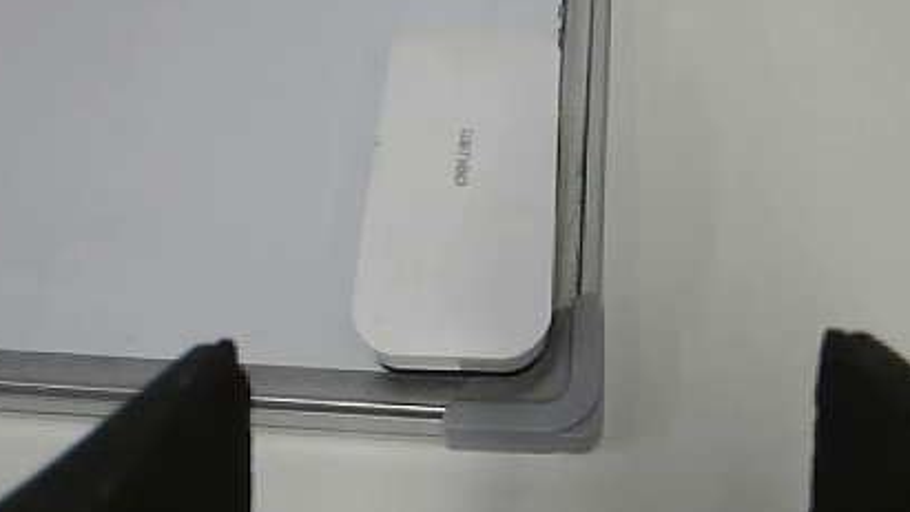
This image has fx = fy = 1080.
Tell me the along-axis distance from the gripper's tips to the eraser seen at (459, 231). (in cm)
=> 20.8 cm
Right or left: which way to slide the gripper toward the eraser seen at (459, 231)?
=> Left
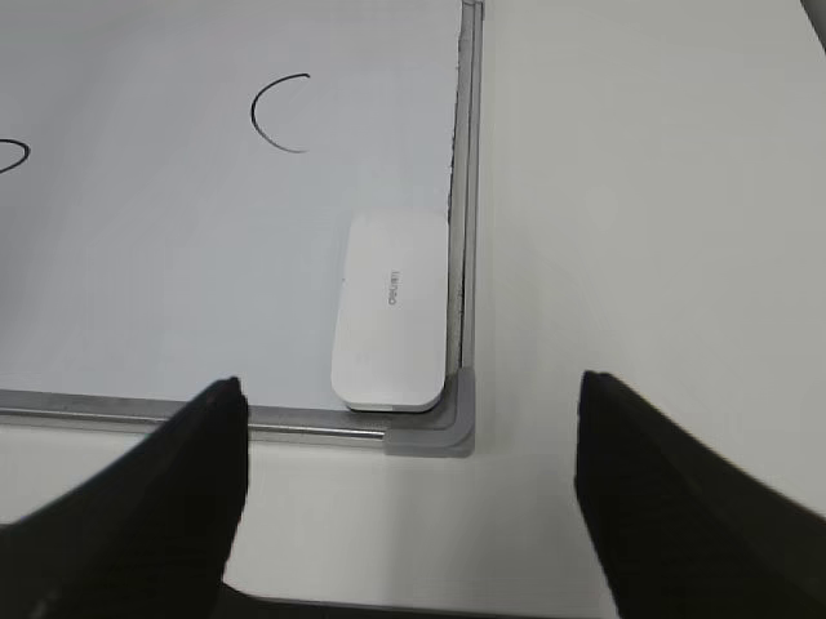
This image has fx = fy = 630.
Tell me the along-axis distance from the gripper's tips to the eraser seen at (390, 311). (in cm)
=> 21.8 cm
